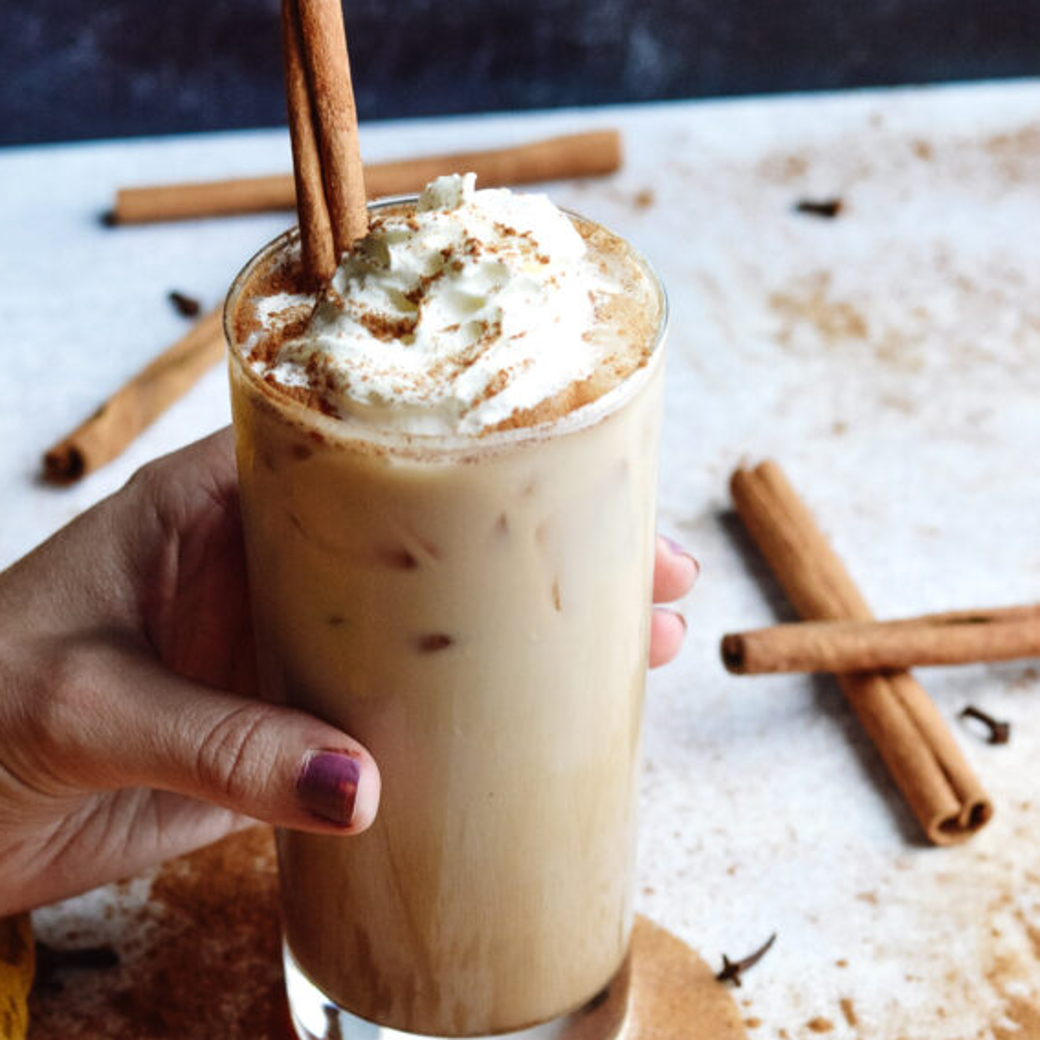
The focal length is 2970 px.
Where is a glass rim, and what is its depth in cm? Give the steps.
Position in the image: (448, 441)
Edge pixels: (228, 358), (652, 376)
Size in the image = √((652 - 228)² + (376 - 358)²) = 424 px
Physical size ≈ 6.6 cm
Depth = focal length × physical size / size in the image = 2970 × 6.6 / 424 = 46.2 cm
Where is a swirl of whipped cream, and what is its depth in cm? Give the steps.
Position in the image: (444, 316)
Edge pixels: (265, 371), (598, 266)
Size in the image = √((598 - 265)² + (371 - 266)²) = 349 px
Physical size ≈ 5.5 cm
Depth = focal length × physical size / size in the image = 2970 × 5.5 / 349 = 46.8 cm
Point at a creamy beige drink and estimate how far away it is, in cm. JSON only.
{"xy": [463, 628], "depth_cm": 47.6}
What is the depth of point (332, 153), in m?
0.485
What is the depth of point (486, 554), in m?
0.467
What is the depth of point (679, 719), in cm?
64.3
